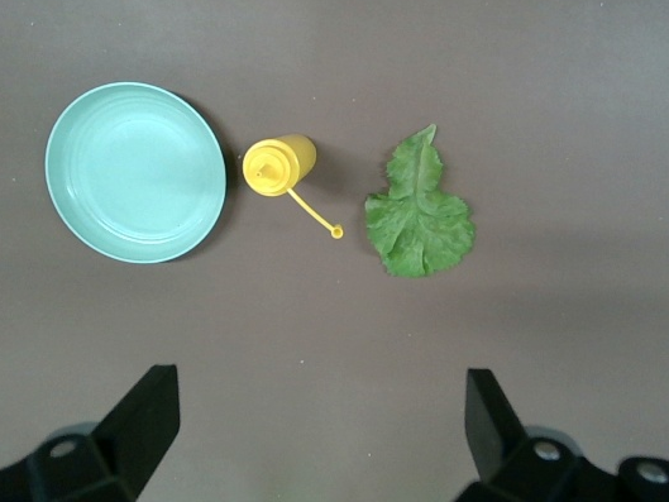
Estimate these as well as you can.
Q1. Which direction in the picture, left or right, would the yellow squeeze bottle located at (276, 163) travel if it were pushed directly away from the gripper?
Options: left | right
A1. left

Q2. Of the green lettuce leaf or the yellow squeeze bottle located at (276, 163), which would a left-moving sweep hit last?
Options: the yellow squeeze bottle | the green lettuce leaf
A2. the yellow squeeze bottle

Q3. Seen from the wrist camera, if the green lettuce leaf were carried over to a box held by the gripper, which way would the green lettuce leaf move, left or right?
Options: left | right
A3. left

